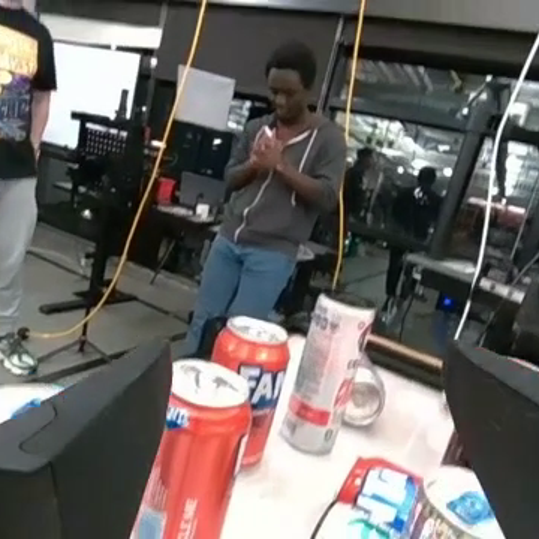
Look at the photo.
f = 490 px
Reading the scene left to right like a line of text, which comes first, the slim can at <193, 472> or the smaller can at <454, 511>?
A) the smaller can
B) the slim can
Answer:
B
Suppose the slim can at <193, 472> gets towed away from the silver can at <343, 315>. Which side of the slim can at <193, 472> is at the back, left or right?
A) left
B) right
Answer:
B
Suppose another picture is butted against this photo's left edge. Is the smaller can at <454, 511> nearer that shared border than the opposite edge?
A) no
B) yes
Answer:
A
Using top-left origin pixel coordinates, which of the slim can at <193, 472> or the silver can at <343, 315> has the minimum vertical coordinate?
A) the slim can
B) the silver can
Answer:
B
